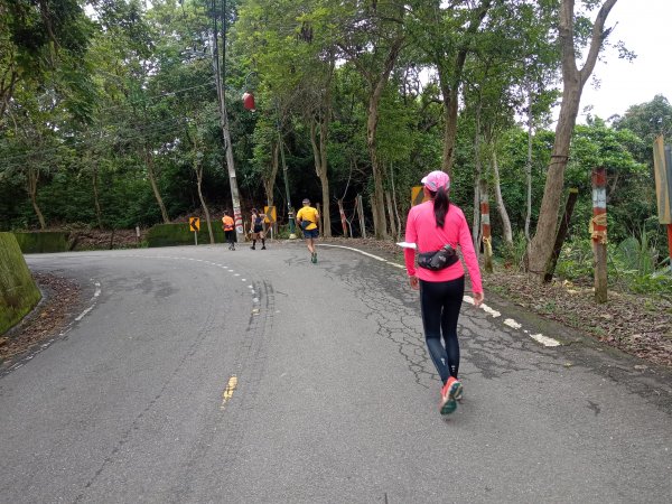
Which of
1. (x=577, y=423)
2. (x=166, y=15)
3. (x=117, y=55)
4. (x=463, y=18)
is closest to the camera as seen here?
(x=577, y=423)

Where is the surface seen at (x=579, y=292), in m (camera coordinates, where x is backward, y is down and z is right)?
(-7.72, 0.65, 3.88)

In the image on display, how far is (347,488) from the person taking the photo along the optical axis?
3104 mm

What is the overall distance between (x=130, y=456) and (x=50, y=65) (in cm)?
950

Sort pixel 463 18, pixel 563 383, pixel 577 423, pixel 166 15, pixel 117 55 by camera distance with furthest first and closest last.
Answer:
pixel 166 15
pixel 117 55
pixel 463 18
pixel 563 383
pixel 577 423

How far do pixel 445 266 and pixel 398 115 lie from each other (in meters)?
16.1

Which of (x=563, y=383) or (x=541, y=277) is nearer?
(x=563, y=383)

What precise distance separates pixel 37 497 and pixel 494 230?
24593 millimetres

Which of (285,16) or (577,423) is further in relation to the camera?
(285,16)

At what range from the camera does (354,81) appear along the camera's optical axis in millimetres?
20734

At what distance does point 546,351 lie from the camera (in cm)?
528

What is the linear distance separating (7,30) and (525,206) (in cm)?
2075

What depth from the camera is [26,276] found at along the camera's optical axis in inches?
422

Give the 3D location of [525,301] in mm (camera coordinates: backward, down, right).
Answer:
(-7324, 752, 2865)

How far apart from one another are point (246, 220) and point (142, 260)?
14.7 meters

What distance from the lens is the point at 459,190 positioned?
79.6 ft

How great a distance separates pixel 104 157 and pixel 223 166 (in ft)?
23.5

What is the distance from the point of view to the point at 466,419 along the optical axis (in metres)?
3.90

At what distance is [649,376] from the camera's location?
443cm

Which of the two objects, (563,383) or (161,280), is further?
(161,280)

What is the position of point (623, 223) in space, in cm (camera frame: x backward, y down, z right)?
(-2131, -125, 1262)

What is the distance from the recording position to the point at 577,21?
34.7 ft

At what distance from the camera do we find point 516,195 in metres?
23.5
